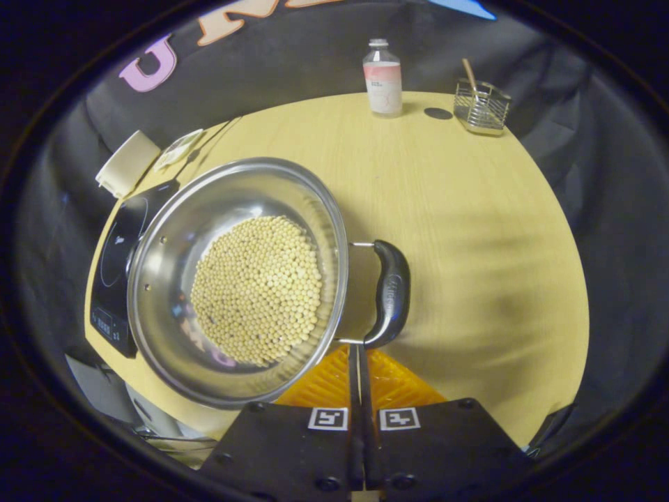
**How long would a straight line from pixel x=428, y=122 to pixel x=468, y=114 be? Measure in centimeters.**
8.1 cm

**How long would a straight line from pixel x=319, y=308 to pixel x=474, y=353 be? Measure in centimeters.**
16.2 cm

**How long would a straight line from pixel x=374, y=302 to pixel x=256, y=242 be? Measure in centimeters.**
16.0 cm

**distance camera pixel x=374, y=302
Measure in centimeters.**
20.8 cm

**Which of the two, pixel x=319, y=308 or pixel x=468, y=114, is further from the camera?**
pixel x=468, y=114

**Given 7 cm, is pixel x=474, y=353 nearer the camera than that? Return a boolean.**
false

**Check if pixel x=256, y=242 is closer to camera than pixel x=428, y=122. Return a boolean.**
true

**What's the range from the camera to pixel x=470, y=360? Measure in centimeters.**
15.8 cm

